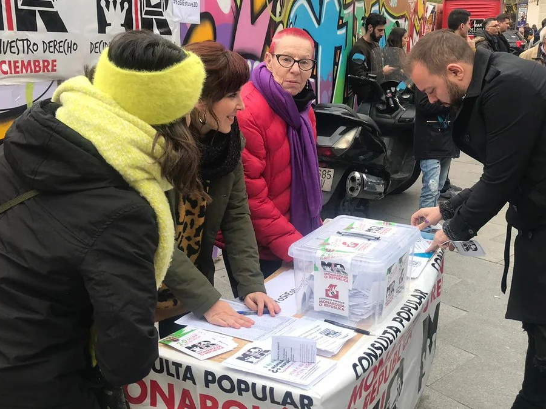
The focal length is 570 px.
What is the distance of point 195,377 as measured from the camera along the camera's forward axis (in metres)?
1.67

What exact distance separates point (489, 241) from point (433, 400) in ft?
8.96

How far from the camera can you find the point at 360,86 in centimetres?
651

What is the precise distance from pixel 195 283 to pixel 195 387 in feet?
1.14

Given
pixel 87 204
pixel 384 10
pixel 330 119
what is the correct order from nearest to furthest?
pixel 87 204 → pixel 330 119 → pixel 384 10

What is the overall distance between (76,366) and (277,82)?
4.91ft

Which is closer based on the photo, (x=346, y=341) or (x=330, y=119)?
(x=346, y=341)

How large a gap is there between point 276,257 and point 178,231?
2.29 feet

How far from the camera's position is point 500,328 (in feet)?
11.5

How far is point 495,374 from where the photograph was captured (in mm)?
2994

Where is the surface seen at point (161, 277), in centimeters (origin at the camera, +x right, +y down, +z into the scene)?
(-27, 18, 139)

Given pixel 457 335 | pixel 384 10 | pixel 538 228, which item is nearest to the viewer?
pixel 538 228

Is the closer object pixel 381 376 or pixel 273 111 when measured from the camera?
pixel 381 376

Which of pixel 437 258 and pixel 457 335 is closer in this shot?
pixel 437 258

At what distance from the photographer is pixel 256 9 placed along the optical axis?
5.03 metres

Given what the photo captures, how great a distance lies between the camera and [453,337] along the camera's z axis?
341 cm

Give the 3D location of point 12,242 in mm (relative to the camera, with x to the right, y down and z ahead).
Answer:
(-545, 79, 1218)

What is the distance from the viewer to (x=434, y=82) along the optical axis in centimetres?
208

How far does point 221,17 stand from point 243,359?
3.53 metres

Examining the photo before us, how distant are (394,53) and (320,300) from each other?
4.91 meters

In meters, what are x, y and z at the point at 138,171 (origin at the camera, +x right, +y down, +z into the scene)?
(-0.29, -0.07, 1.23)

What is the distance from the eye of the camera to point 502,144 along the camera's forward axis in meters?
1.97

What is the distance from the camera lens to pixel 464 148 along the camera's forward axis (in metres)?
2.19
